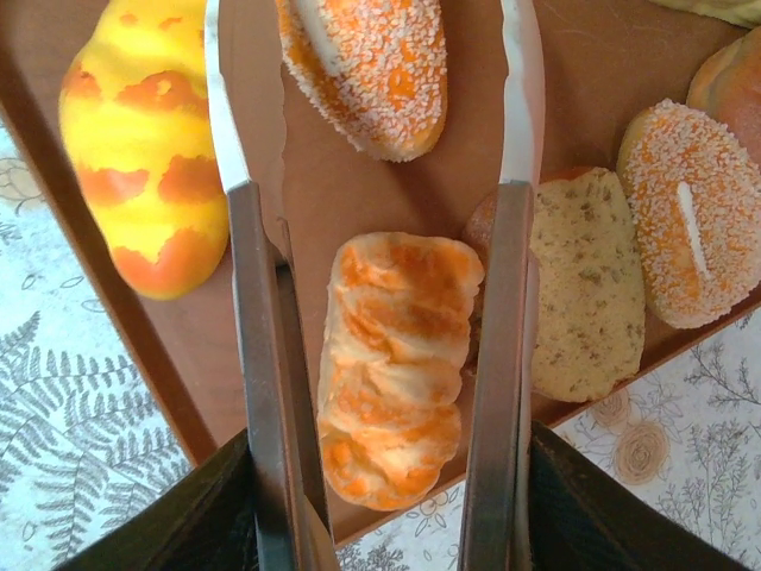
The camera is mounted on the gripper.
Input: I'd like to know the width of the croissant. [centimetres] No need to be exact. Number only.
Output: 6
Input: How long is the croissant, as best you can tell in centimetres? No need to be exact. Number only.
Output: 11
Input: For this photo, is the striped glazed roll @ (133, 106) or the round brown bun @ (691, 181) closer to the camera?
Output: striped glazed roll
